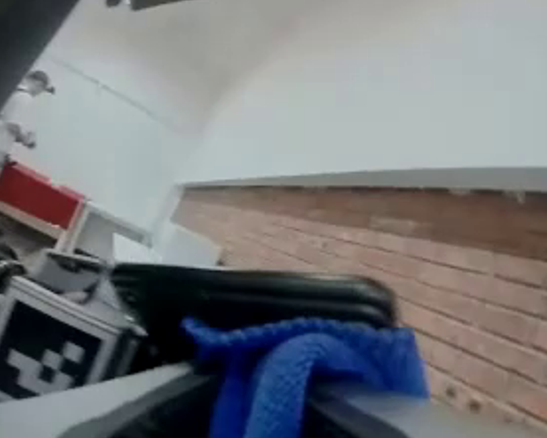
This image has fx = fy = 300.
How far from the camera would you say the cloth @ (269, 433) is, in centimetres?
Approx. 7.6 centimetres
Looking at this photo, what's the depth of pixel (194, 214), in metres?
Approx. 2.820 metres
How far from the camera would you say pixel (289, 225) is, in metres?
Approx. 1.393 metres
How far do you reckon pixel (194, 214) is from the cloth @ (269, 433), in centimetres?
Approx. 285.0 centimetres
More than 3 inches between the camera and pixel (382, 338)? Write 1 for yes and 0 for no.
1
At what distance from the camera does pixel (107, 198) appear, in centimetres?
Approx. 332.9 centimetres
